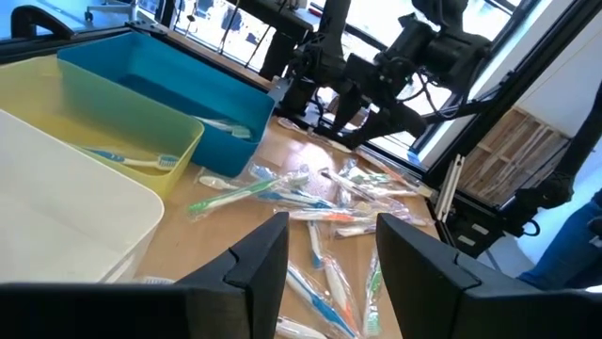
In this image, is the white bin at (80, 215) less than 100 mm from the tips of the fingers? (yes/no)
No

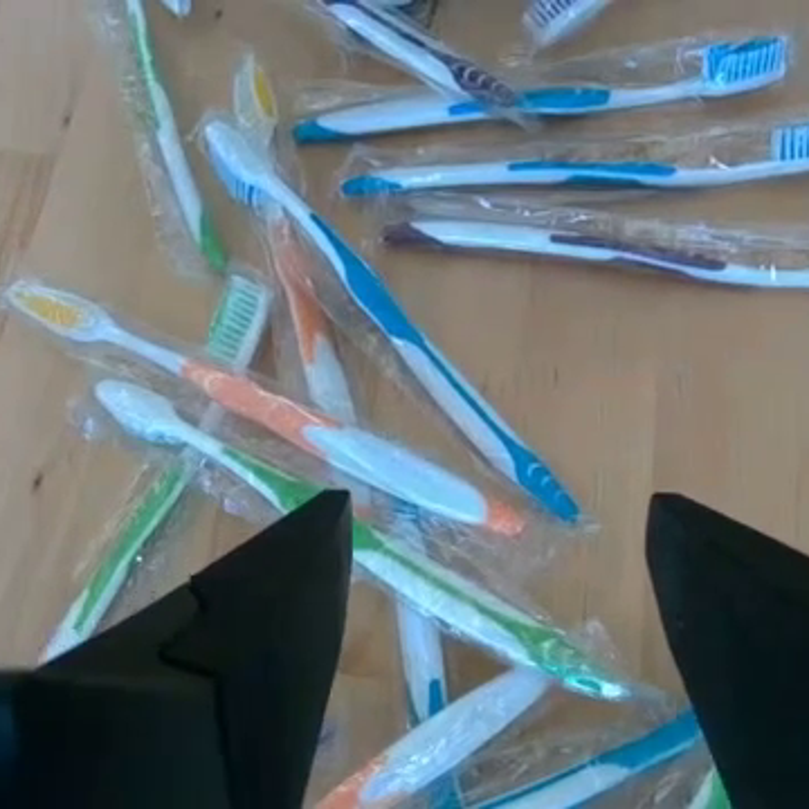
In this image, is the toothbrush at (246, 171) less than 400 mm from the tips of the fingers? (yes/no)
Yes

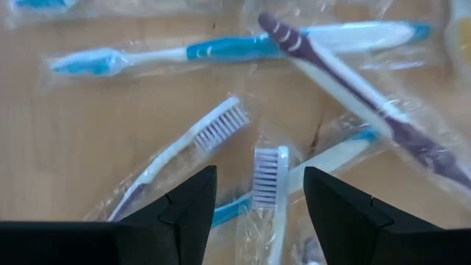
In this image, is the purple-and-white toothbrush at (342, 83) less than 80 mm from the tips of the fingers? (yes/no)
Yes

